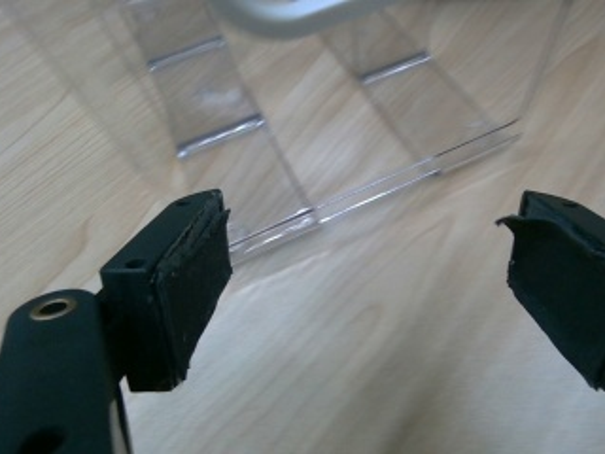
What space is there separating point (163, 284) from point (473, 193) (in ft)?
0.467

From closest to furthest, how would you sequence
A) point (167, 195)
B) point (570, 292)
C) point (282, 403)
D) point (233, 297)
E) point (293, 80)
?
point (570, 292) < point (282, 403) < point (233, 297) < point (167, 195) < point (293, 80)

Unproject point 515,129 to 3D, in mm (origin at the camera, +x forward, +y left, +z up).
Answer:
(188, -102, 47)

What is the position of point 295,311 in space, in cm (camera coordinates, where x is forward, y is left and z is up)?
(15.9, 0.2, -3.2)

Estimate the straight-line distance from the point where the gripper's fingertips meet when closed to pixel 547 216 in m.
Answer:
0.044

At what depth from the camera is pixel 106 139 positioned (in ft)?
0.752

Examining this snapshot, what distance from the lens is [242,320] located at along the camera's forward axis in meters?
0.161

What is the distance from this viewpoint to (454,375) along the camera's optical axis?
137 millimetres

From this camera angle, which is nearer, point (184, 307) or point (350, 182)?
point (184, 307)

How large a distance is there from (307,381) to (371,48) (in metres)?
0.185

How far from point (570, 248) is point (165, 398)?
139mm

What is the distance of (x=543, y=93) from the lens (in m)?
0.197

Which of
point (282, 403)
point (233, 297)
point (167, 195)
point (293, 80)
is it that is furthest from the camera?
point (293, 80)

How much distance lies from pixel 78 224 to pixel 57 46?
0.519 feet

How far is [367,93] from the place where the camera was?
0.216m

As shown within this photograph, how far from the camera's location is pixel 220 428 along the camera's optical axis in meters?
0.143

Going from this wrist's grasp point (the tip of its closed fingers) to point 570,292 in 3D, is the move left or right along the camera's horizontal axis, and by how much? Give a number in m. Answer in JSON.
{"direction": "right", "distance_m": 0.037}

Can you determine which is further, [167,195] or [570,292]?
[167,195]

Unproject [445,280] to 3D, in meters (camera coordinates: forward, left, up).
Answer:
(0.155, -0.056, -0.021)

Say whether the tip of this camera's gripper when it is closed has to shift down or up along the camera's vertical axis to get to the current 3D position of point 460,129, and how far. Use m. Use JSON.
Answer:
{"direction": "up", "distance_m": 0.043}

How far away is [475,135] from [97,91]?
0.216 meters

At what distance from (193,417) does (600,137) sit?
20.9cm

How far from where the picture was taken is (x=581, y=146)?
176 millimetres

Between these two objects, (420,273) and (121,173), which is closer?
(420,273)

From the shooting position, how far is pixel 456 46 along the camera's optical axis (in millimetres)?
225

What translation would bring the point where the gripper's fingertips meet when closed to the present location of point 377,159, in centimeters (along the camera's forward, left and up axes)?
(8.4, -2.0, 2.7)

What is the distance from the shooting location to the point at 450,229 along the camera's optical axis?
166 mm
